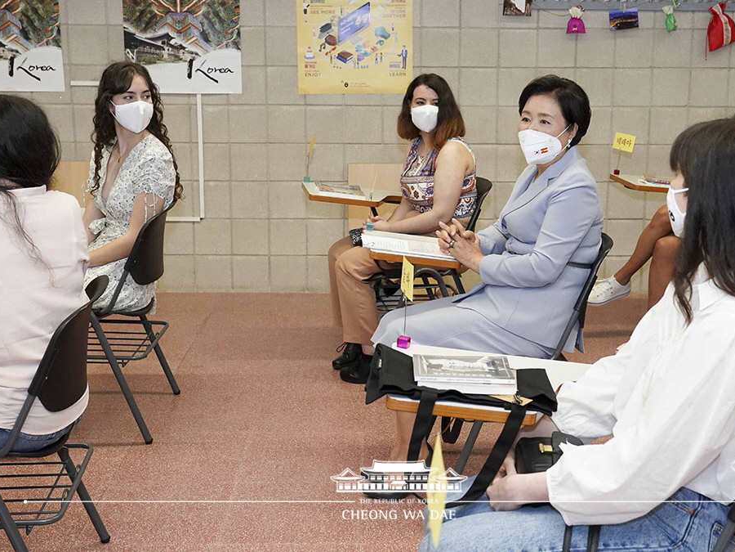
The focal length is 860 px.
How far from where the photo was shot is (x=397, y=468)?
5.14 ft

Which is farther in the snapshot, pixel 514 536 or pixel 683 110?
pixel 683 110

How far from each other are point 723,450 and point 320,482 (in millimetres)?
1529

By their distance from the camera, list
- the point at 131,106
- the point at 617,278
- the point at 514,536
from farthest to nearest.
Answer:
the point at 617,278
the point at 131,106
the point at 514,536

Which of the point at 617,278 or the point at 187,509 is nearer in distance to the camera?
the point at 187,509

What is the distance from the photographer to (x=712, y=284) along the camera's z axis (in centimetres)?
143

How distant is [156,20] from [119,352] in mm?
2239

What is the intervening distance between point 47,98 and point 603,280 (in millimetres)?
3212

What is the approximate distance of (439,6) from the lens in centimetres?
471

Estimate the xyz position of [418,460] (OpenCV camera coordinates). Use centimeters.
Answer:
(10, 35, 161)

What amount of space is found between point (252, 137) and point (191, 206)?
54 cm

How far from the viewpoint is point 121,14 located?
4740 mm

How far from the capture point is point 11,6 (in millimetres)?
4727

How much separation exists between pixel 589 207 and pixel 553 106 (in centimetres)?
38

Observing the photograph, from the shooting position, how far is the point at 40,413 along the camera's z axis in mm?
1979

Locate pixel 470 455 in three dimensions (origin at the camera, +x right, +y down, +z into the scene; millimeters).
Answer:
(336, 582, 2784)

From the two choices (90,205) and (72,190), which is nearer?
(90,205)

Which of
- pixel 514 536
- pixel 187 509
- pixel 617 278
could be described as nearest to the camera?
pixel 514 536

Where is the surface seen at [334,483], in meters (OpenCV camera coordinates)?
(-0.10, 0.61, 2.52)

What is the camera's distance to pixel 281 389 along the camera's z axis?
3.54m

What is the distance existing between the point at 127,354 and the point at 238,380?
0.47 meters

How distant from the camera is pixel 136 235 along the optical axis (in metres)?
3.08

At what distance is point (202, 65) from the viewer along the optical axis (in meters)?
4.79
